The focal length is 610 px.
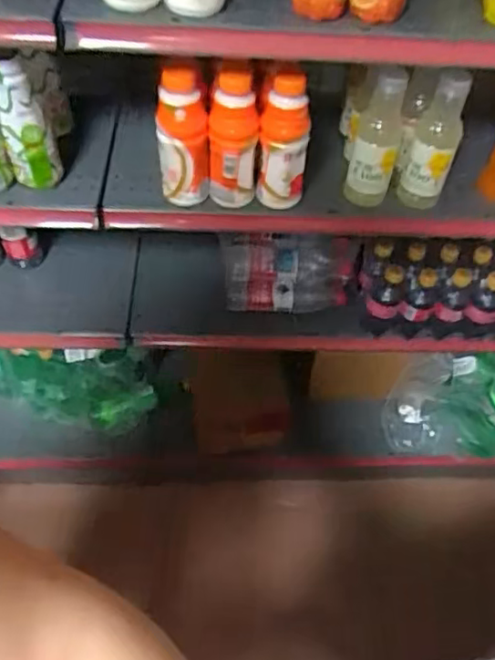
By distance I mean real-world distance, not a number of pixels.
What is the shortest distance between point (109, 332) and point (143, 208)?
0.344 meters

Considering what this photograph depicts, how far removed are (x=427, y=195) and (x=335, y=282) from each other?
30.4cm

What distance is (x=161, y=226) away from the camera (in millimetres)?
896

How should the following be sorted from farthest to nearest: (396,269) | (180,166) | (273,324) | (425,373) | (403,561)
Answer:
(403,561) → (425,373) → (273,324) → (396,269) → (180,166)

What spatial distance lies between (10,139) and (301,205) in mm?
426

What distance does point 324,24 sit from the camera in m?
0.660

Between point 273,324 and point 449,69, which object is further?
point 273,324

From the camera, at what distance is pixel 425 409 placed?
1390 mm

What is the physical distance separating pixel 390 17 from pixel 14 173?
0.559 meters

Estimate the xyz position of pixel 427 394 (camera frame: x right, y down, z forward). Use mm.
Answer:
(408, 145, 1379)

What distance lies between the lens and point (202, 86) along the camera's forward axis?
80.4 centimetres

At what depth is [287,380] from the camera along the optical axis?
4.600 feet

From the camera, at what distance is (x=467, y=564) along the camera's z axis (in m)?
1.734

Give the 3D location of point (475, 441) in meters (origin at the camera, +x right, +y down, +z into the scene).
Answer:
(0.525, 0.256, 1.397)

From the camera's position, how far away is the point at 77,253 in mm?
1266

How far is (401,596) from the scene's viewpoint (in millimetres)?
1784

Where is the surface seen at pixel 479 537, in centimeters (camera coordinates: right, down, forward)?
(65.2, 58.2, 171.9)

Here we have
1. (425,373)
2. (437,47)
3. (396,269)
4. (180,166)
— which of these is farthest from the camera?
(425,373)

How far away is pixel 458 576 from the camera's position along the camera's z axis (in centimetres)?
174.6

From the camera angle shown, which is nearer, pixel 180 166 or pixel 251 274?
pixel 180 166

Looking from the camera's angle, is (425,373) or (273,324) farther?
(425,373)

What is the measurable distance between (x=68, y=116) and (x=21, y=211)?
16.8 centimetres

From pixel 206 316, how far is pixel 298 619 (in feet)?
3.687
